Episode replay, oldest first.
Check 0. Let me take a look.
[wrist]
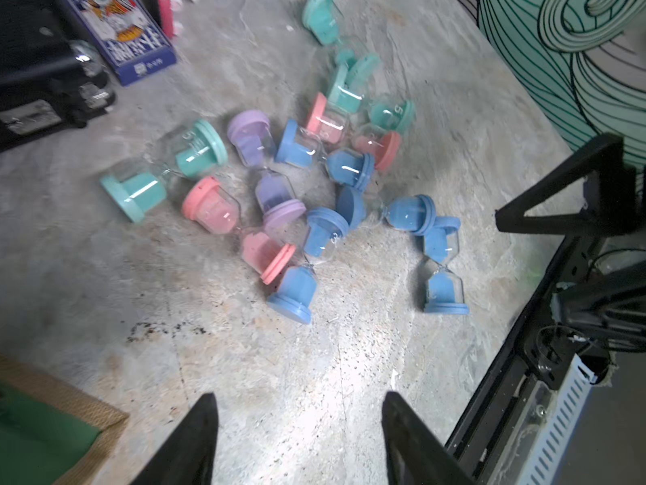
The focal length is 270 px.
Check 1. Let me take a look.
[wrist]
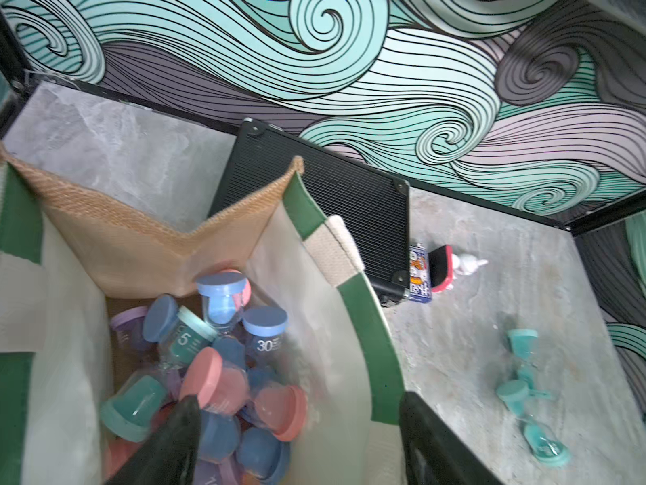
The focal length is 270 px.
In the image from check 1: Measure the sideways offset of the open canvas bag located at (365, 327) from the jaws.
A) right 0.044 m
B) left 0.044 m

A

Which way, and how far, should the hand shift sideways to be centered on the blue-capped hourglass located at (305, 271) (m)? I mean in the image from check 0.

Right 0.006 m

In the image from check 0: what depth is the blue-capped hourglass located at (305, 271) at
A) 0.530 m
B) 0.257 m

B

